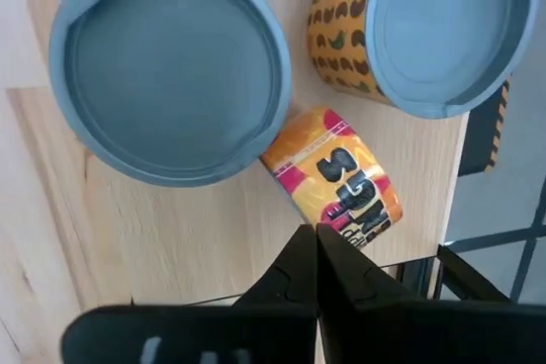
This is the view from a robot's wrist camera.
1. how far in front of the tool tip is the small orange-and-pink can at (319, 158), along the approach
1.3 cm
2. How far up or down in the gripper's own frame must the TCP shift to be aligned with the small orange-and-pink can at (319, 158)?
2.4 cm up
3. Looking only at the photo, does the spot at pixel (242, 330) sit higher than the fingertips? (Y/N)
N
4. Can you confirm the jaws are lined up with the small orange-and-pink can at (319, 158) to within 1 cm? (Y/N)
N
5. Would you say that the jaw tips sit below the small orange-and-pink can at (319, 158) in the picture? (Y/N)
Y
